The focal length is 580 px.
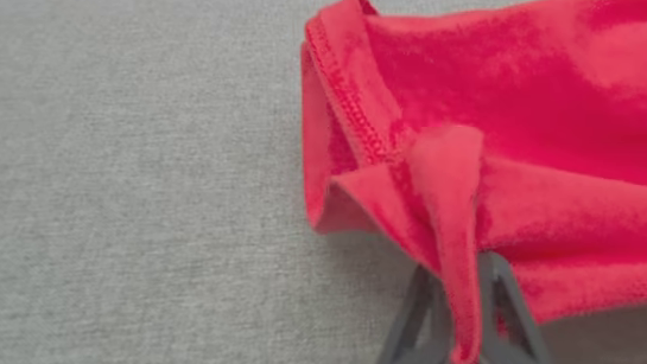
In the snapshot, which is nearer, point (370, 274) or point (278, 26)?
point (370, 274)

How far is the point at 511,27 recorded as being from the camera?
0.16 m

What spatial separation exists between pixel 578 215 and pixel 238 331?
3.42 inches

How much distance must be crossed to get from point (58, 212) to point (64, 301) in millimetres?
36

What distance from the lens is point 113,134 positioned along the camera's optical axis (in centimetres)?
22.1

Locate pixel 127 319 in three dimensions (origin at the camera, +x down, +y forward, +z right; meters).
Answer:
(0.035, 0.158, -0.047)

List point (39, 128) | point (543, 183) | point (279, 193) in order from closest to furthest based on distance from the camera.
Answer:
point (543, 183) → point (279, 193) → point (39, 128)

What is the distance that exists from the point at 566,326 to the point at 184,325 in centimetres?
9.4

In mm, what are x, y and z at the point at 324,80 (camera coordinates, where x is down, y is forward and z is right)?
(-27, 161, 1)

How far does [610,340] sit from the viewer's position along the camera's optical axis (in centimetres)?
12.8

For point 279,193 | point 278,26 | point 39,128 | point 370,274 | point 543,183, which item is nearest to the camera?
point 543,183

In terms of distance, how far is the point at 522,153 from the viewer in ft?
0.52

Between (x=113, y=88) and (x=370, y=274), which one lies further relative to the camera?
(x=113, y=88)

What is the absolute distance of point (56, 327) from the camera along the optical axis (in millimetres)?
160

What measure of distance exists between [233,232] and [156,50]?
0.13m

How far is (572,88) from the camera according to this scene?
15.1 cm

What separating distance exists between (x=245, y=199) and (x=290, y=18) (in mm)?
129

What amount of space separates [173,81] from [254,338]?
131mm

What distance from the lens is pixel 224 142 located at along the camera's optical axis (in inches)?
8.22

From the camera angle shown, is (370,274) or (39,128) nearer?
(370,274)

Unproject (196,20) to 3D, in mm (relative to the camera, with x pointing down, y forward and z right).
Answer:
(-73, 295, -55)

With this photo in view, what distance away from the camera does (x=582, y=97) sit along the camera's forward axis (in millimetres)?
151

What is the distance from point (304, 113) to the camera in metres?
0.17
